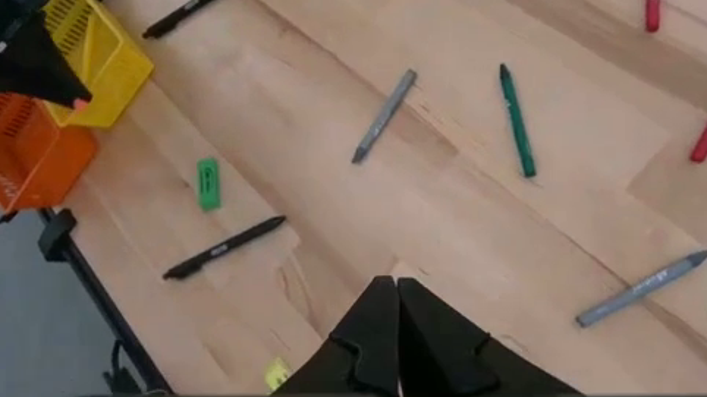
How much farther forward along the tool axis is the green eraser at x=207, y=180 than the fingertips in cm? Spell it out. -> Thirty-four centimetres.
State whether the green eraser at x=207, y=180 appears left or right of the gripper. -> Left.
